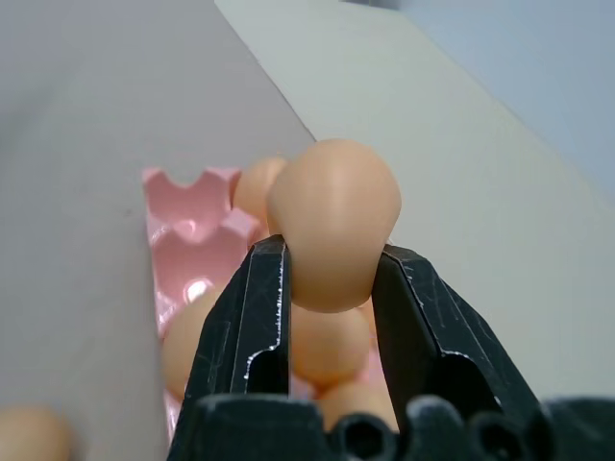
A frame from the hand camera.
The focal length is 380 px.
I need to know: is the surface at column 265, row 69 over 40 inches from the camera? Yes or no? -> No
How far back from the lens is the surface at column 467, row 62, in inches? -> Roughly 24.2 inches from the viewpoint.
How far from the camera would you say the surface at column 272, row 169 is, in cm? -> Somewhere near 22.8 centimeters.
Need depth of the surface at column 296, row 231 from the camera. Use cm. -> 8.8 centimeters or so.
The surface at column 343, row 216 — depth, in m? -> It's 0.084 meters away.
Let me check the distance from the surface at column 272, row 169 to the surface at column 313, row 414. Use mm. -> ~188 millimeters
